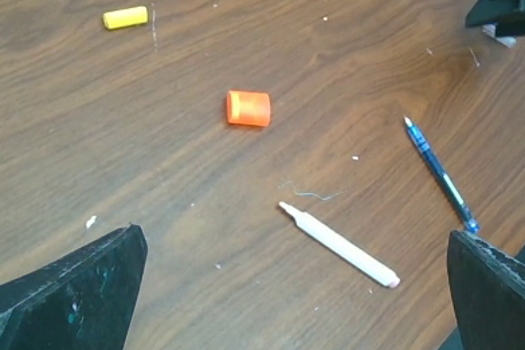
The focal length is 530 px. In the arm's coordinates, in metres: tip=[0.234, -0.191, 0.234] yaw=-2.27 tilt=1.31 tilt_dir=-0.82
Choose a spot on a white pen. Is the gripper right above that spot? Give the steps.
White pen: at (375, 270)
Spot straight below the gripper: (163, 331)
Gap right in the image: about 0.154 m
Gap up in the image: about 0.053 m
Image right, in the arm's axes = (cos(yaw), sin(yaw)) = (cos(-2.27), sin(-2.27)) = (-0.644, -0.765)
Image up, in the arm's axes = (-sin(yaw), cos(yaw)) = (0.765, -0.644)
Move = gap right * image right + gap up * image up = 0.154 * (-0.644, -0.765) + 0.053 * (0.765, -0.644) = (-0.059, -0.152) m
Goal = tip + move = (0.234, -0.191) + (-0.059, -0.152) = (0.175, -0.343) m
Length of the move = sqrt((-0.059)^2 + (-0.152)^2) = 0.163 m
Lined up (within 0.02 m)? 0.163 >= 0.02, so no
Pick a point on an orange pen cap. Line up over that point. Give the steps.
Orange pen cap: at (250, 109)
Spot straight below the gripper: (163, 331)
Gap right in the image: about 0.042 m
Gap up in the image: about 0.163 m
Image right, in the arm's axes = (cos(yaw), sin(yaw)) = (cos(-2.27), sin(-2.27)) = (-0.644, -0.765)
Image up, in the arm's axes = (-sin(yaw), cos(yaw)) = (0.765, -0.644)
Move = gap right * image right + gap up * image up = 0.042 * (-0.644, -0.765) + 0.163 * (0.765, -0.644) = (0.098, -0.137) m
Goal = tip + move = (0.234, -0.191) + (0.098, -0.137) = (0.332, -0.328) m
Length of the move = sqrt(0.098^2 + (-0.137)^2) = 0.168 m
Lined up before moving (within 0.02 m)? 0.168 >= 0.02, so no
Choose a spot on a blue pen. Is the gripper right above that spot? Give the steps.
Blue pen: at (419, 142)
Spot straight below the gripper: (163, 331)
Gap right in the image: about 0.206 m
Gap up in the image: about 0.175 m
Image right, in the arm's axes = (cos(yaw), sin(yaw)) = (cos(-2.27), sin(-2.27)) = (-0.644, -0.765)
Image up, in the arm's axes = (-sin(yaw), cos(yaw)) = (0.765, -0.644)
Move = gap right * image right + gap up * image up = 0.206 * (-0.644, -0.765) + 0.175 * (0.765, -0.644) = (0.001, -0.270) m
Goal = tip + move = (0.234, -0.191) + (0.001, -0.270) = (0.235, -0.461) m
Length of the move = sqrt(0.001^2 + (-0.270)^2) = 0.270 m
Lined up (within 0.02 m)? 0.270 >= 0.02, so no
